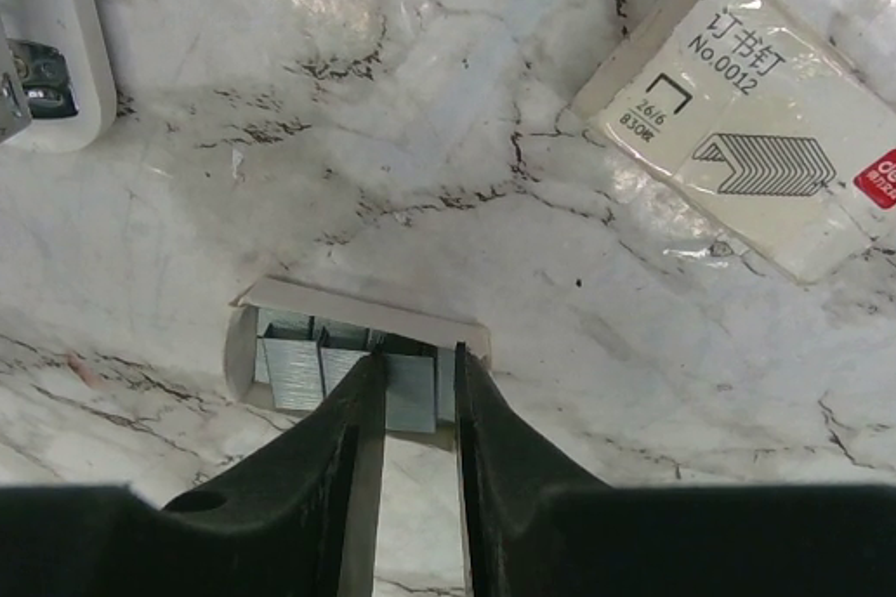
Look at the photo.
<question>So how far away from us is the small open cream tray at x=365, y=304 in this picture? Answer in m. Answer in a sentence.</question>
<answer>Along the camera's viewing axis, the small open cream tray at x=365, y=304 is 0.16 m out.</answer>
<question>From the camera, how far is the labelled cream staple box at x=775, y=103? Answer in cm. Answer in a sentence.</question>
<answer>The estimated depth of the labelled cream staple box at x=775, y=103 from the camera is 11 cm.</answer>
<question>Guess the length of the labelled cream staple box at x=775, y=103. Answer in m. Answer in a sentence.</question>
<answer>The longest visible dimension of the labelled cream staple box at x=775, y=103 is 0.05 m.</answer>
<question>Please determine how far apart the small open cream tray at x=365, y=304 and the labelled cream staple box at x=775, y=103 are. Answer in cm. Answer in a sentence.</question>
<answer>Measured point to point, the small open cream tray at x=365, y=304 and the labelled cream staple box at x=775, y=103 are 9 cm apart.</answer>
